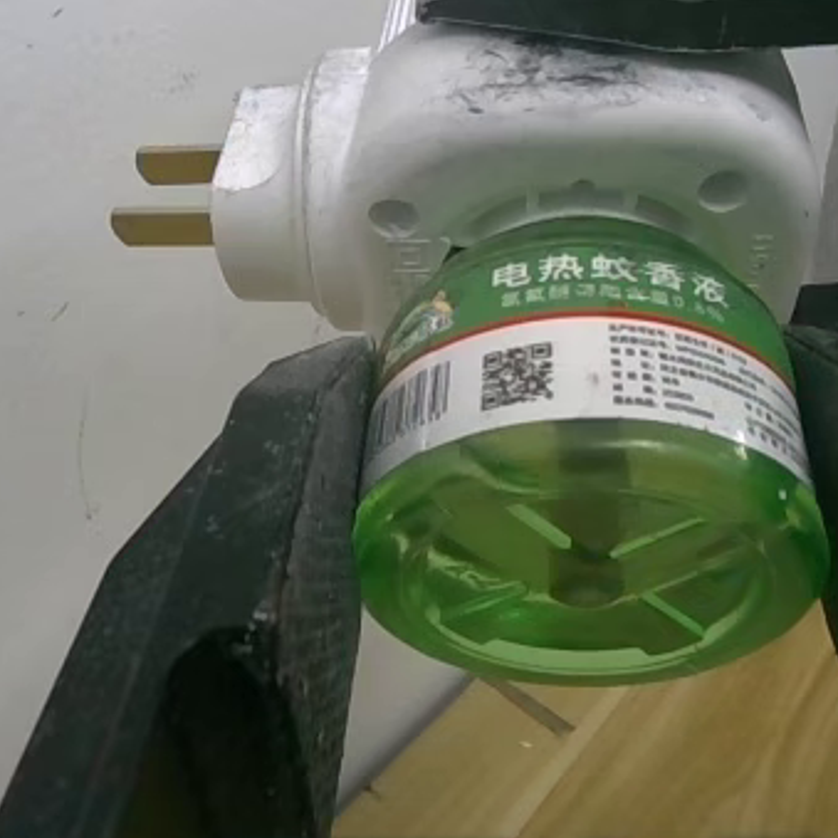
Question: Looking at the picture, what's the actual width of the green liquid bottle? A rough figure will do.
Answer: I'd say 0.04m.

Question: What is the Euclidean distance between the mosquito repellent heater and the green liquid bottle? A rough figure will do.
Answer: That's roughly 0.03m.

Question: What is the depth value of the green liquid bottle? A rough figure will do.
Answer: Looks like 0.07m.

Question: What's the camera depth reading for the mosquito repellent heater? A rough figure will do.
Answer: It's about 0.09m away.

